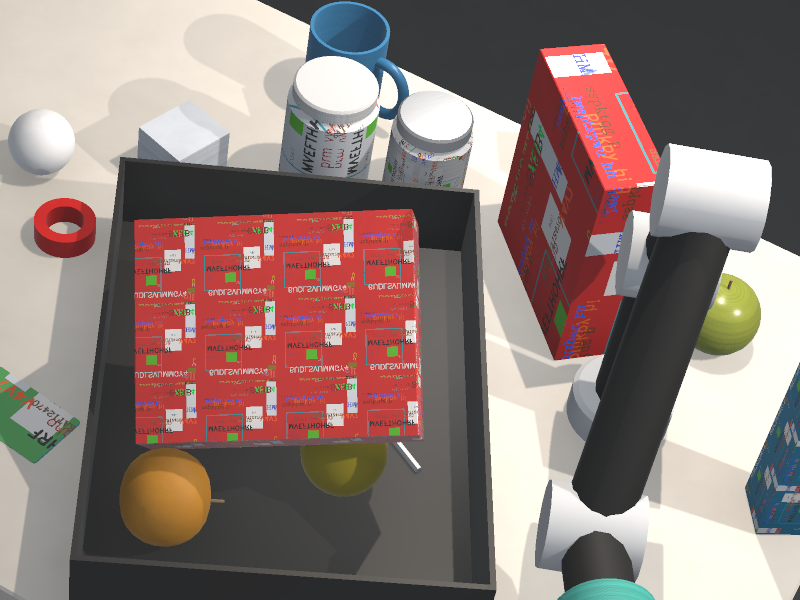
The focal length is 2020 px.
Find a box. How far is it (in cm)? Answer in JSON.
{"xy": [575, 194], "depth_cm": 158.9}
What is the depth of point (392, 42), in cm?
305.2
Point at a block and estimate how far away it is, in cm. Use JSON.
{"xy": [184, 137], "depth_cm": 172.9}
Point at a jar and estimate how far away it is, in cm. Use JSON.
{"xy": [330, 119], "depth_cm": 166.6}
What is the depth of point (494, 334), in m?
1.690
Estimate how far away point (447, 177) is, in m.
1.727
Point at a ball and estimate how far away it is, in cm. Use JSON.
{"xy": [41, 141], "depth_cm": 170.1}
